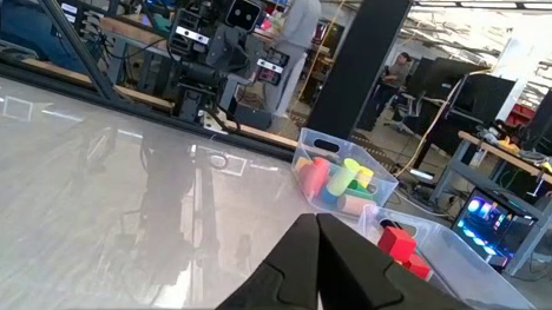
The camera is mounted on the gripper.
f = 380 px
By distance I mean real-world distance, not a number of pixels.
<question>Please estimate how far the point at (x=493, y=170) lies from the point at (x=547, y=59). Tell me briefly.</question>
<answer>I get 1.82 m.</answer>
<question>Check if the point at (x=182, y=83) is closer to camera than the point at (x=527, y=25).</question>
<answer>Yes</answer>
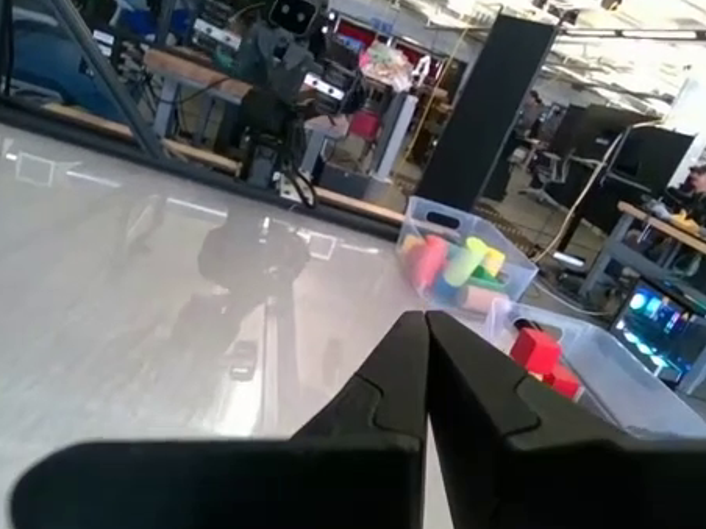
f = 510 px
<question>Please estimate how far the point at (x=683, y=166) lies from the point at (x=264, y=35). Tell me briefly.</question>
<answer>I get 3.87 m.</answer>
<question>Check if the point at (x=683, y=166) is closer to camera than the point at (x=328, y=225).</question>
<answer>No</answer>
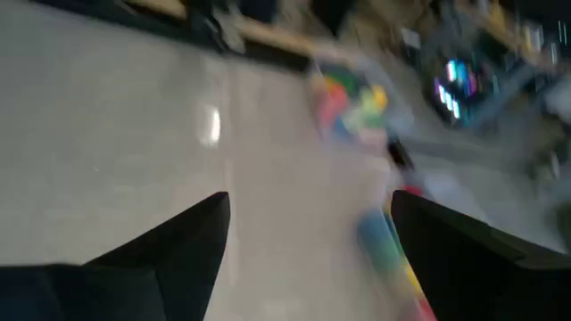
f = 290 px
<question>Please estimate how far the point at (x=331, y=199) lies from the point at (x=448, y=146). Tell me briefly.</question>
<answer>I get 2.53 m.</answer>
<question>Check if the point at (x=510, y=34) is closer to camera than the point at (x=331, y=199).</question>
<answer>No</answer>
